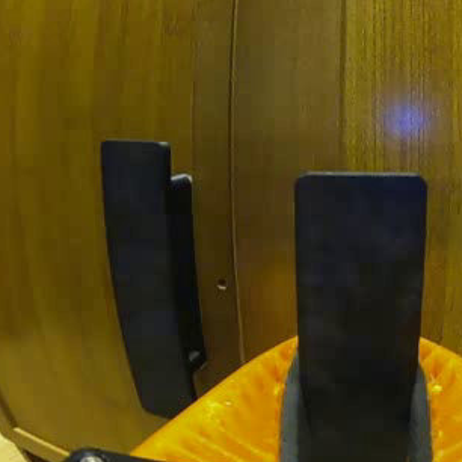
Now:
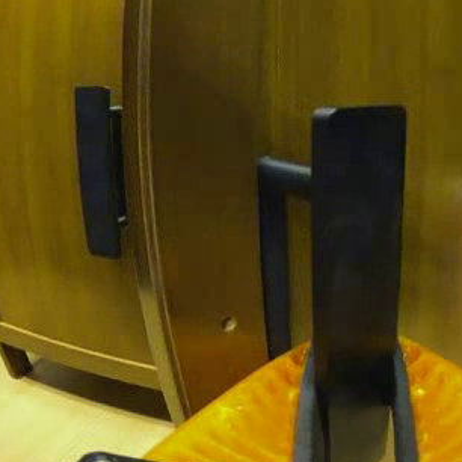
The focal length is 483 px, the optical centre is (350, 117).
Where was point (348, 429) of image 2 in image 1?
on the gripper
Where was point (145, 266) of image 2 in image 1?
moved
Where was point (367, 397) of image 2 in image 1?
on the gripper
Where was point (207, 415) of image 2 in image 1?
on the gripper
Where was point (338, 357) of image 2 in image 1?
on the gripper
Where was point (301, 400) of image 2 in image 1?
on the gripper
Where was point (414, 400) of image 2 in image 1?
on the gripper
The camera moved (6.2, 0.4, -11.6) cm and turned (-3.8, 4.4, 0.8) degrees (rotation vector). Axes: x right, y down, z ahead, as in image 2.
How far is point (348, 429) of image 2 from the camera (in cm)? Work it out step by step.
Match in image 1: it moves with the camera, so can't triangulate
Depth ≈ 10.6 cm
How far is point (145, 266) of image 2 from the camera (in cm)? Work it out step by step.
Match in image 1: it moved, so can't triangulate
Depth ≈ 13.1 cm
